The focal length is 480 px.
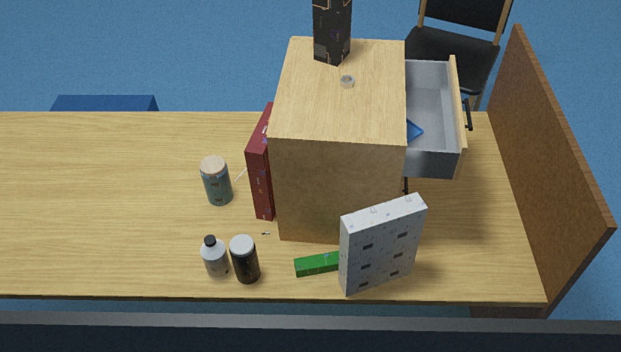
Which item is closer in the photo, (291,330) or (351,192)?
(291,330)

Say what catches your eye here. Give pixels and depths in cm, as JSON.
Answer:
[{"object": "box", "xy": [380, 243], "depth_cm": 111.0}, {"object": "bottle", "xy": [215, 258], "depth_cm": 121.5}, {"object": "jar", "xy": [216, 180], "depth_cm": 136.5}]

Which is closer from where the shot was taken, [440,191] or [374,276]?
[374,276]

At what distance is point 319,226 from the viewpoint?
1.299m

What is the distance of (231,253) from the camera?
3.909 ft

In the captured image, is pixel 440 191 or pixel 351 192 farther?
pixel 440 191

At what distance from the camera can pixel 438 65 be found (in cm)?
130.6

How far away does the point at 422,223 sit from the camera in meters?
1.116

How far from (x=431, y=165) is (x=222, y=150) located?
76.6cm

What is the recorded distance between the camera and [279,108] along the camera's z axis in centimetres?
112.9

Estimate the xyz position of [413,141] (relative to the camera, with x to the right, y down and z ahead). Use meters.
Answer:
(0.264, -0.089, 1.226)

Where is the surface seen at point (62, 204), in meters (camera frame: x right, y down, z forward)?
(-0.764, 0.089, 1.480)

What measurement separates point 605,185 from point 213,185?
76.43 inches

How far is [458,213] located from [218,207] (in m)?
0.719

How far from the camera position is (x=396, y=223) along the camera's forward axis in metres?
1.073

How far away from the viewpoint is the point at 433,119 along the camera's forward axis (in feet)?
4.189

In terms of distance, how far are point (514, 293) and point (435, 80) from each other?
1.994 ft

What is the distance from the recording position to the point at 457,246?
1.344 m
